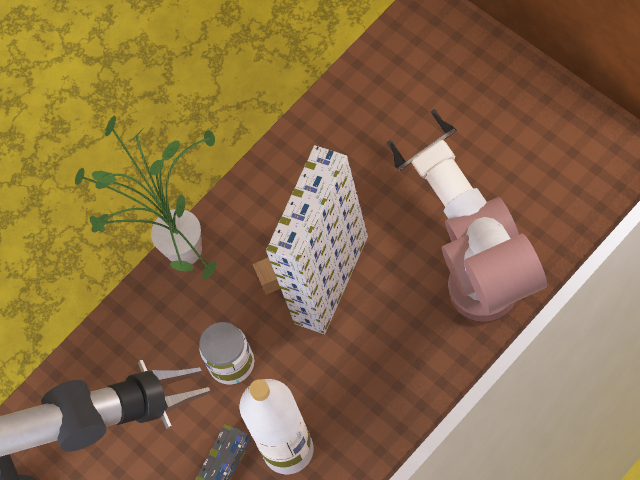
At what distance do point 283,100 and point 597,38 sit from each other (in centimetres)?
125.9

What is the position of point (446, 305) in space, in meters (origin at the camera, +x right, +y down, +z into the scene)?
(0.221, 0.114, 3.213)

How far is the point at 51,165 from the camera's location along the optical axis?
431.5 cm

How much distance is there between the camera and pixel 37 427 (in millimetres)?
2864

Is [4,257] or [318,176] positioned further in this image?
[4,257]

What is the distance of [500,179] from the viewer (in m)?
3.298

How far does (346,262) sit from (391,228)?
0.430 ft

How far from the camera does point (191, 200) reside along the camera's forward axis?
422.9 cm

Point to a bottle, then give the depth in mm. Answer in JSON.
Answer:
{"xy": [276, 426], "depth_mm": 2911}

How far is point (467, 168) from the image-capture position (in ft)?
10.879

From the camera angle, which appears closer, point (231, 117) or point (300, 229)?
point (300, 229)

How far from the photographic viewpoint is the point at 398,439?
123.00 inches

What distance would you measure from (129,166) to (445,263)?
125.4 cm

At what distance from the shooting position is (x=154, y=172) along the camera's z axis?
3097mm

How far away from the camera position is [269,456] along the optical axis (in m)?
3.045

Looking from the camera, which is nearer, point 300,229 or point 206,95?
point 300,229

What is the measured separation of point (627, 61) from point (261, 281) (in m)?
0.739

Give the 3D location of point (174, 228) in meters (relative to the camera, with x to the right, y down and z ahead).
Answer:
(-0.255, -0.020, 3.222)
